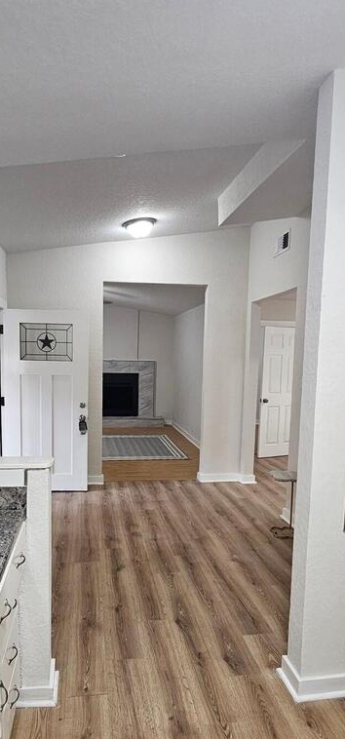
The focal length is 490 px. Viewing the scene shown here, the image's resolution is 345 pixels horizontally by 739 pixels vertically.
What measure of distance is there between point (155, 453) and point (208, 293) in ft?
7.93

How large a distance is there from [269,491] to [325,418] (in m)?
3.29

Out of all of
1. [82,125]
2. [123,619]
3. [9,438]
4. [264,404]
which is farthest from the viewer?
[264,404]

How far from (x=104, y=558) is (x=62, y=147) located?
8.11 ft

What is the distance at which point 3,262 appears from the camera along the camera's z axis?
4.63 metres

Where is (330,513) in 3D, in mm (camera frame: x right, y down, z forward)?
(646, 592, 1997)

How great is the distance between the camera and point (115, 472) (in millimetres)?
5557

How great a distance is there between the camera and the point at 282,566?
322 centimetres

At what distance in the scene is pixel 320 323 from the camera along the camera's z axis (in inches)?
76.5

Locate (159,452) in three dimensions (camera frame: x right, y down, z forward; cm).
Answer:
(-18, 116, 666)

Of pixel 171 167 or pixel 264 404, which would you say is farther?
pixel 264 404

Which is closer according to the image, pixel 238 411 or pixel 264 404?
pixel 238 411

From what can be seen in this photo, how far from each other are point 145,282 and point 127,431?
12.4 feet

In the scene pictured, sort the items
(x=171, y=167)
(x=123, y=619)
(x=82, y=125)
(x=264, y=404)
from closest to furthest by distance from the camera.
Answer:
1. (x=82, y=125)
2. (x=123, y=619)
3. (x=171, y=167)
4. (x=264, y=404)

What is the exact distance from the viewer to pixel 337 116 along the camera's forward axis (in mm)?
1912

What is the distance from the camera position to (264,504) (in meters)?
4.60

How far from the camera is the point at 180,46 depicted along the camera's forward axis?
5.17 ft

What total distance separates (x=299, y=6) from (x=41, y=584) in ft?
6.66

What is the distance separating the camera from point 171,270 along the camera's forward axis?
519 centimetres

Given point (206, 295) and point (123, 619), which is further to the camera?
point (206, 295)

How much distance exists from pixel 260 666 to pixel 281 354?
16.3 ft

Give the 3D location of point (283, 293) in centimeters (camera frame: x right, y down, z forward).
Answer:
(100, -67, 457)

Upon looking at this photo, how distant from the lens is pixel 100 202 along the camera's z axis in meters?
3.47
